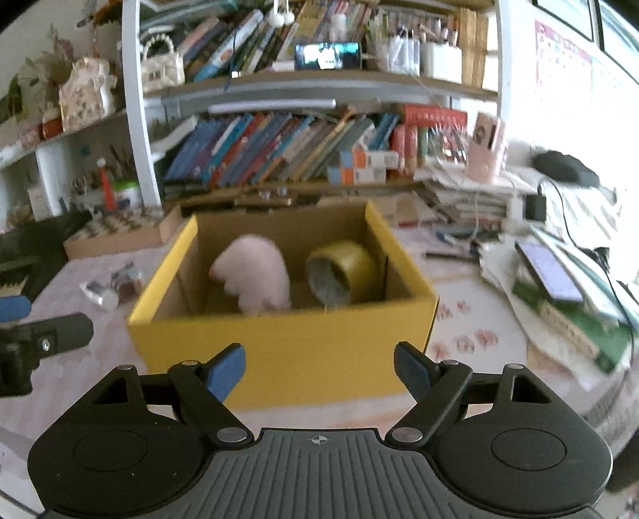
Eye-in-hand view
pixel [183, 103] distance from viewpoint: 29.2 in
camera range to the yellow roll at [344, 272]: 12.9 in
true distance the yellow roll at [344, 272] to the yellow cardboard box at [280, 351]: 5.5 in
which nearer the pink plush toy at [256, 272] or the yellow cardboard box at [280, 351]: the yellow cardboard box
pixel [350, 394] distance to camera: 10.2 in
